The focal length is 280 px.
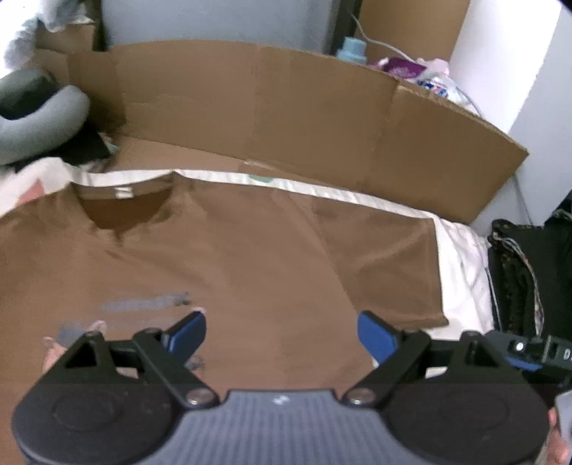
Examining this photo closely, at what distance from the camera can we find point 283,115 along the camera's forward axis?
0.391 m

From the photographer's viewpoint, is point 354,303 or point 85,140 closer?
point 354,303

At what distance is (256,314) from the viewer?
28.3 centimetres

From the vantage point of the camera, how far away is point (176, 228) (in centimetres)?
32.9

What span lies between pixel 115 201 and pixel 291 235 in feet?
0.816

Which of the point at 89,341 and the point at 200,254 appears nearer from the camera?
the point at 89,341

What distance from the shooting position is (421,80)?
1.088ft

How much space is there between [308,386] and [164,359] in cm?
21.4

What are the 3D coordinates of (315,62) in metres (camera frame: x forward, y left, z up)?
(0.315, -0.039, 0.224)

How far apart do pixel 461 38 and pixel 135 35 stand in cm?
67.0

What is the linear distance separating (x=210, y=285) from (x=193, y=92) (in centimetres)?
32.0

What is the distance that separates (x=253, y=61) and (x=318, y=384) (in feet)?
1.352

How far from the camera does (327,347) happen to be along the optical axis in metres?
0.271

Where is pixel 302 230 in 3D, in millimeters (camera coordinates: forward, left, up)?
(355, -21, 3)

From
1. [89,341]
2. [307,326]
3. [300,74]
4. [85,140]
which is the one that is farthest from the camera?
[85,140]

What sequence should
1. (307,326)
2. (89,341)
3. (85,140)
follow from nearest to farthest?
(89,341)
(307,326)
(85,140)

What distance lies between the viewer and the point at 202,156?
0.484 meters

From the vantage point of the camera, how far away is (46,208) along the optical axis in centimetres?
28.3

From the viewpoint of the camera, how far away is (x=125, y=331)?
24.6 centimetres

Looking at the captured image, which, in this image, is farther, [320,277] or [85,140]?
[85,140]

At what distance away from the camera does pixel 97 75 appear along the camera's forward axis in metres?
0.392

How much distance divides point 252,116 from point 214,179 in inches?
4.59

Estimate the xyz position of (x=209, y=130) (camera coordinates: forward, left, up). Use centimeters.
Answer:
(45.3, 13.4, 18.0)
